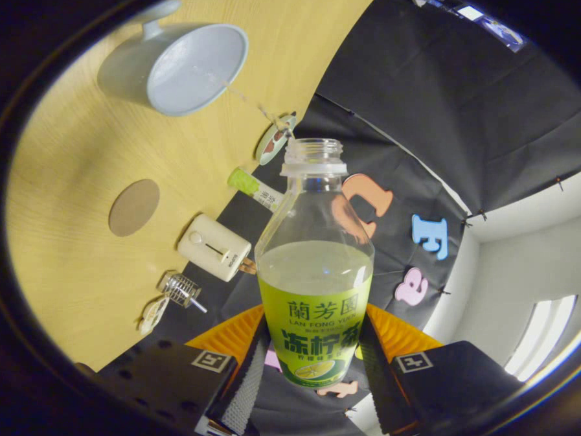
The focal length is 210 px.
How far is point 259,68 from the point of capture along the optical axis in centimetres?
21.4

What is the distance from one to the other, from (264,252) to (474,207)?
5.517ft

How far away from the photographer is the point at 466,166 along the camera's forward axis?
2.867ft

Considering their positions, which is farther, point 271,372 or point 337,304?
point 271,372

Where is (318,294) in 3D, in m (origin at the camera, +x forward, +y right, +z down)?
(0.082, 0.011, 0.037)

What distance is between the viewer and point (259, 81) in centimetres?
25.4

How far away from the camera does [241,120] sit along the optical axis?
330mm

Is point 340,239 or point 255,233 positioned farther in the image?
point 255,233

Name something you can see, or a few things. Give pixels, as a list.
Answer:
- round tag (274,141)
- uncapped clear bottle (315,267)
- light blue cup (182,67)
- round brown coaster (134,207)
- wooden table (78,151)

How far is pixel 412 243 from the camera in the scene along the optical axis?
1.055 meters

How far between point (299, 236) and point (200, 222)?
0.428 metres

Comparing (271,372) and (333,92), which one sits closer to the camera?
(271,372)

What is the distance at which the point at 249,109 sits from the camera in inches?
12.50

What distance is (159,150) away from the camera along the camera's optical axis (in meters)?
0.185

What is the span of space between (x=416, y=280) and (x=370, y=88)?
127.9 cm

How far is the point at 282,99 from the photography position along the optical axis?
418 millimetres

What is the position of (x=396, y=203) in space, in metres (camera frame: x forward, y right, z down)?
(1.036, 0.573, -0.096)

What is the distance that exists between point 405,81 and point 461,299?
198.7 cm
